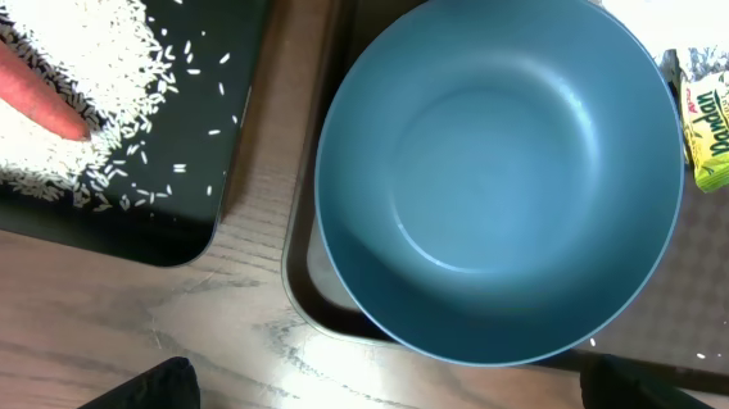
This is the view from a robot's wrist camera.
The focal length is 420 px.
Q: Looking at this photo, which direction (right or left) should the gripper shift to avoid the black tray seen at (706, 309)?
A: left
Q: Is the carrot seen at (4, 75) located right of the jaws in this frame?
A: no
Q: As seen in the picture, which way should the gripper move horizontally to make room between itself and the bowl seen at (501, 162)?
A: left
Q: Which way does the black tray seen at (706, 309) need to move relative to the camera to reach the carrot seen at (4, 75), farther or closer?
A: closer
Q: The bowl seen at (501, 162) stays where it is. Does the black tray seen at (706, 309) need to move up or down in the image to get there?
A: up
